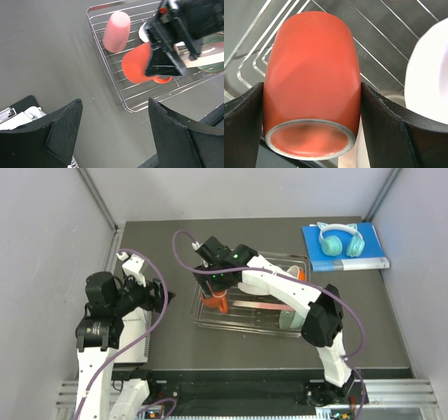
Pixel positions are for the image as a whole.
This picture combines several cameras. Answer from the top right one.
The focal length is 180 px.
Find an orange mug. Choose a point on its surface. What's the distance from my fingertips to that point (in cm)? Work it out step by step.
Where the fingertips would meet: pixel (314, 86), depth: about 14.9 cm
Orange mug: pixel (311, 102), depth: about 10.4 cm
Forward = object depth - fingertip depth = 10.4 - 14.9 = -4.5 cm
Right of the fingertips: about 0.0 cm
Down from the fingertips: about 0.3 cm
Total distance = sqrt(forward^2 + right^2 + down^2) = sqrt((-4.5)^2 + 0.0^2 + 0.3^2) = 4.5 cm
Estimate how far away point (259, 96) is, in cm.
12.0
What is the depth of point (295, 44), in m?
0.13
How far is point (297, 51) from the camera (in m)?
0.12
